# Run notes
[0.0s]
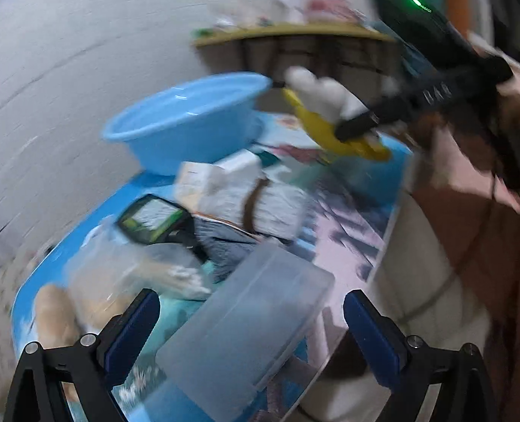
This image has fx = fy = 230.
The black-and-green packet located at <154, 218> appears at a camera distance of 0.22 meters.
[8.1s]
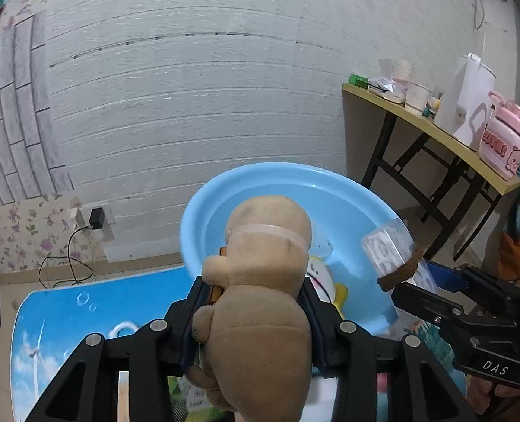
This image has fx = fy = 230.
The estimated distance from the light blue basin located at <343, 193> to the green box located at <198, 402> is 0.30 meters.
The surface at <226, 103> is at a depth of 0.58 meters.
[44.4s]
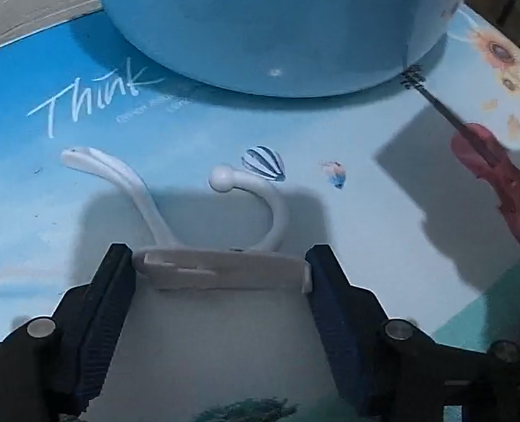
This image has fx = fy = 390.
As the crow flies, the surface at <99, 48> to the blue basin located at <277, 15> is 0.12 meters.
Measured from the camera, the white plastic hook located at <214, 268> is 0.12 meters away.
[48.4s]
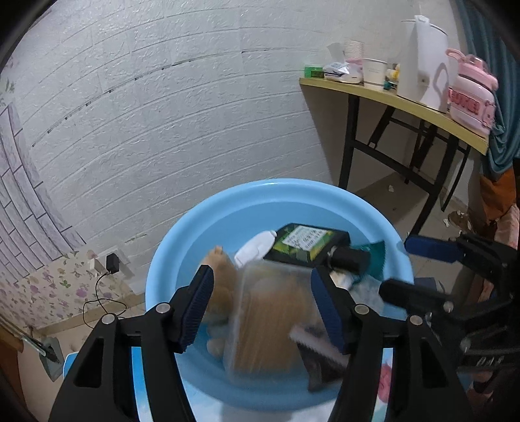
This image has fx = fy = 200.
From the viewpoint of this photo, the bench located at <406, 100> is 0.28 meters away.
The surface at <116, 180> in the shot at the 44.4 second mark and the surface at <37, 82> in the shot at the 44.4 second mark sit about 0.08 meters from each other.
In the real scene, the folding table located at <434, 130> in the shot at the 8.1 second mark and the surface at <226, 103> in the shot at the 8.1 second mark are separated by 0.53 meters, point to point.
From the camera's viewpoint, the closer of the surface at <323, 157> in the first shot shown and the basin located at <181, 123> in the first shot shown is the basin located at <181, 123> in the first shot shown.
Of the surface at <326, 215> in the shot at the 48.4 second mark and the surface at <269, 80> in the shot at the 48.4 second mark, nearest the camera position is the surface at <326, 215> in the shot at the 48.4 second mark.
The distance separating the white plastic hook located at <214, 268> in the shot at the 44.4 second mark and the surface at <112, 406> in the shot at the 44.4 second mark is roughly 0.06 meters.
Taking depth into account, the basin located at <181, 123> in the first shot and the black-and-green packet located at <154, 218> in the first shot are 0.10 meters apart.
